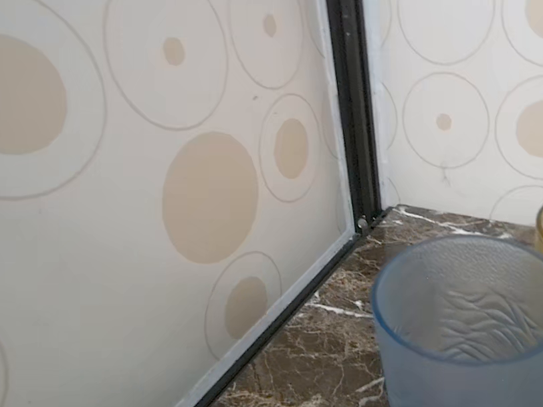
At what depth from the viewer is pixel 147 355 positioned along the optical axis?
1.246 feet

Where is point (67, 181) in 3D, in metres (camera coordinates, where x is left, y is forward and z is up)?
(0.118, 0.323, 0.011)

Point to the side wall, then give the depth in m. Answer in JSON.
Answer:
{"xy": [37, 182], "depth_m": 0.311}

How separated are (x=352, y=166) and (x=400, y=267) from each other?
364 millimetres

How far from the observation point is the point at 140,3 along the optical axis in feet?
1.135

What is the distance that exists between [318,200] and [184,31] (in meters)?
0.230

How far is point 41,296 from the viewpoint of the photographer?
1.047ft

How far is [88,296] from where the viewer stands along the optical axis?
34.2 centimetres

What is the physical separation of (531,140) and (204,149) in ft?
1.073

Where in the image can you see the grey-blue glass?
(469, 389)

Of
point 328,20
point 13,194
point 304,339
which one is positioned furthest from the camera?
point 328,20

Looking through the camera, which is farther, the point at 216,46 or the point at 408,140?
the point at 408,140

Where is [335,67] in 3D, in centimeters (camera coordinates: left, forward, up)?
(-7.5, 51.7, 14.3)

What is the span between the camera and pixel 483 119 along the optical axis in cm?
46.0

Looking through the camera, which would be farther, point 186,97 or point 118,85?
point 186,97

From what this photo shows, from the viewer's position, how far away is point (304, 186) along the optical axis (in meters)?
0.509

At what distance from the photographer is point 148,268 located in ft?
1.224

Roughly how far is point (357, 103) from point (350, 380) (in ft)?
1.006

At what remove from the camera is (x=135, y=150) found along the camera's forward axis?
355 mm
